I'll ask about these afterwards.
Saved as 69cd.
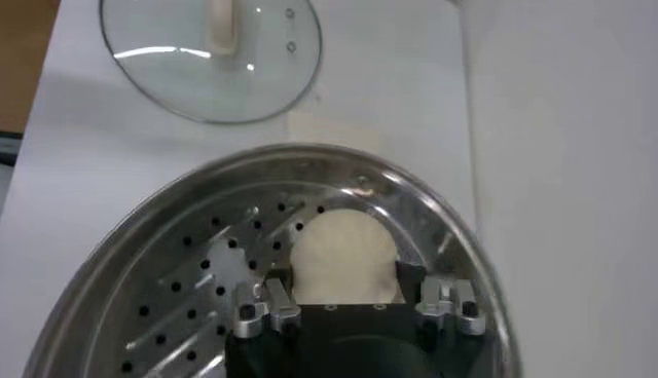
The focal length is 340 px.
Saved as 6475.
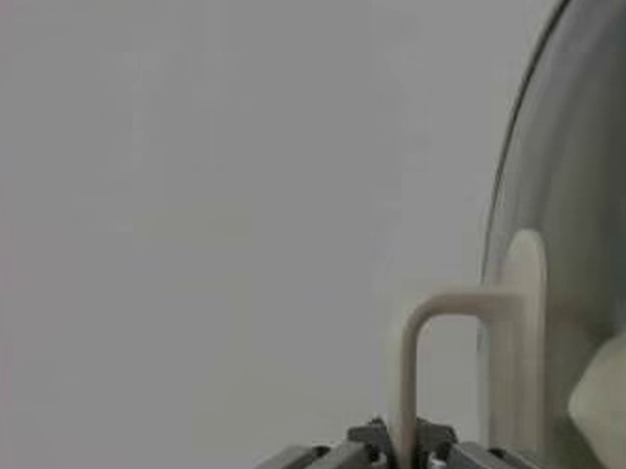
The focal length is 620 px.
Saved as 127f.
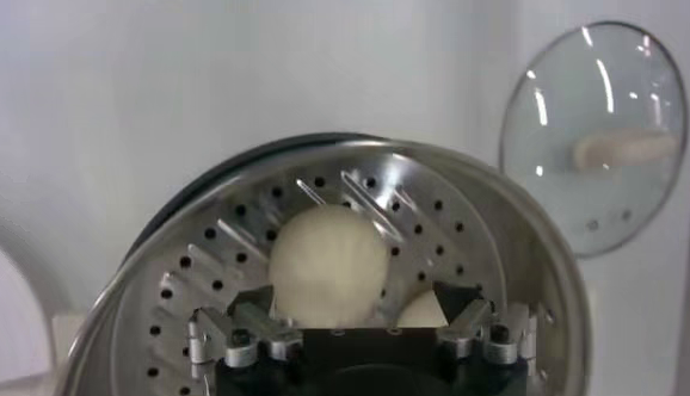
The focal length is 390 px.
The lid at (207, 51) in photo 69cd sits 45.3 cm from the camera.
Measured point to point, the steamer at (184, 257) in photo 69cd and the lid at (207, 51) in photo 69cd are 31.8 cm apart.
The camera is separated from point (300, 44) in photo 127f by 38.3 cm.
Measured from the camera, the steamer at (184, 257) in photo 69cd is 25.2 cm away.
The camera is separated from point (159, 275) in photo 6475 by 50.1 cm.
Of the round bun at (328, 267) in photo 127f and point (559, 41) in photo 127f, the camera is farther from point (559, 41) in photo 127f.
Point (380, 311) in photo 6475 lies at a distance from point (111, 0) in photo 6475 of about 32.3 cm.
